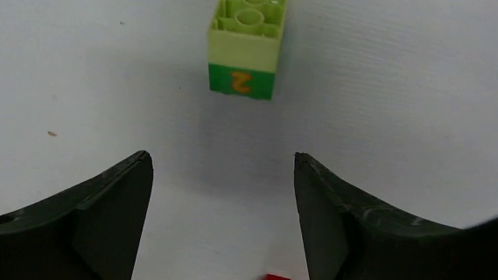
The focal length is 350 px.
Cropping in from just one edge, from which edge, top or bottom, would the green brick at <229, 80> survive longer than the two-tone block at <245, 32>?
top
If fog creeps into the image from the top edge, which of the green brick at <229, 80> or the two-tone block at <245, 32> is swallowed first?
the two-tone block
